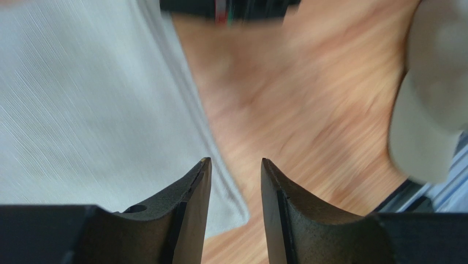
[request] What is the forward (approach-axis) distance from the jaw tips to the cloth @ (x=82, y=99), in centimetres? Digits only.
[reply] 6.2
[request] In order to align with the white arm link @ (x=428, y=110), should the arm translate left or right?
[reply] right
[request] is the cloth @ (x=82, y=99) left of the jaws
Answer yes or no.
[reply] yes
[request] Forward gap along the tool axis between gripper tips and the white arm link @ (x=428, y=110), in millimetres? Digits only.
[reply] 146
